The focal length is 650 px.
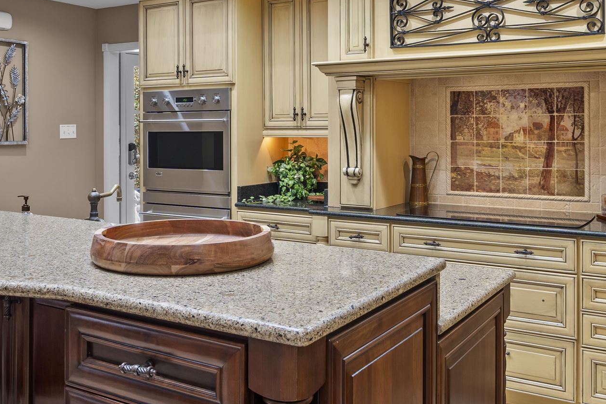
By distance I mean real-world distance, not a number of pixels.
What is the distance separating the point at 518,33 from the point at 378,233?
1.33m

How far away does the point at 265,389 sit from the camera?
3.81 feet

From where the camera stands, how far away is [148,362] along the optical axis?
4.28ft

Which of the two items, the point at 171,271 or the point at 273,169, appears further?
the point at 273,169

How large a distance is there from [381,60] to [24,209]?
6.77 feet

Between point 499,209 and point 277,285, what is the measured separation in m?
2.82

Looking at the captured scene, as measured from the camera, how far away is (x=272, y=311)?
119 cm

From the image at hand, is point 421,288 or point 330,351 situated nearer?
point 330,351

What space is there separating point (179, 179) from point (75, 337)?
3303 millimetres

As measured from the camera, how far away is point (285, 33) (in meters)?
4.33

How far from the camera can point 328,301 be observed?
1.27 metres

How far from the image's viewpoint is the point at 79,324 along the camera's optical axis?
139cm

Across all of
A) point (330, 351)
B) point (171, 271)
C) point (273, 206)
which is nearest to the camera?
point (330, 351)

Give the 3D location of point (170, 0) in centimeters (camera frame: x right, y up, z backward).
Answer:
(-94, 144, -446)

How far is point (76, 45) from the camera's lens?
573 cm

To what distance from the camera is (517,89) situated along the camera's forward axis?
381 centimetres

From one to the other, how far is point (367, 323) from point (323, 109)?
9.86ft

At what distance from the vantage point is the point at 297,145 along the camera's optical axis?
4.64 metres

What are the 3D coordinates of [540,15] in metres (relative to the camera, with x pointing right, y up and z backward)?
(1.20, 0.95, -3.21)

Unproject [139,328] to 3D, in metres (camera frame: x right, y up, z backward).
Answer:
(-0.32, -0.24, -1.30)

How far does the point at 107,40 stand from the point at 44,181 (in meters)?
1.38

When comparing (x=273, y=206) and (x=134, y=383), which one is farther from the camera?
(x=273, y=206)

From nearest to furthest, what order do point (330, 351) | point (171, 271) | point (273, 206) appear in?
point (330, 351), point (171, 271), point (273, 206)
